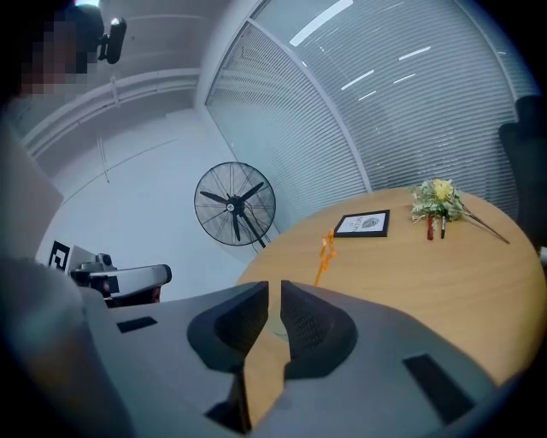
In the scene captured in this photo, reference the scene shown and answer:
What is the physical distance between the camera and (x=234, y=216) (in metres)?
1.161

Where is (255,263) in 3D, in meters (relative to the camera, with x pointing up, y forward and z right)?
(-0.224, 0.625, -0.095)

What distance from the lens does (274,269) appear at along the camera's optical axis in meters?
0.500

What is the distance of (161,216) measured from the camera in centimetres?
107.0

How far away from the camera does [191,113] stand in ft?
4.237

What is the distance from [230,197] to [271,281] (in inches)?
36.26

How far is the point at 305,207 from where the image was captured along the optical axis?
1.137 meters

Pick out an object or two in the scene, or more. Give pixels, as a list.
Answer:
- star stick (326, 247)

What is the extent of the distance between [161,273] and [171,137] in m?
1.835

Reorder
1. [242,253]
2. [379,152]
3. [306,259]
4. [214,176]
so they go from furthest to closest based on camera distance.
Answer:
[242,253] > [214,176] > [379,152] > [306,259]

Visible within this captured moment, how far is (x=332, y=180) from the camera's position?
844 mm

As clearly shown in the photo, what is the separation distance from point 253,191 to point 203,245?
0.799 meters

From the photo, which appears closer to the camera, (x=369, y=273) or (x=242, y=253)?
(x=369, y=273)

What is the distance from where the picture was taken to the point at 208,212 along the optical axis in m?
1.145

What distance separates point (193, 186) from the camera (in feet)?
4.190

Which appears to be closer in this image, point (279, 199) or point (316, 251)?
point (316, 251)

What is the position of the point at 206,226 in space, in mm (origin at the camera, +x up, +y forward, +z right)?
(-75, 1167, -656)

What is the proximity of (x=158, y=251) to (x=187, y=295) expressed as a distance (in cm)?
54.6
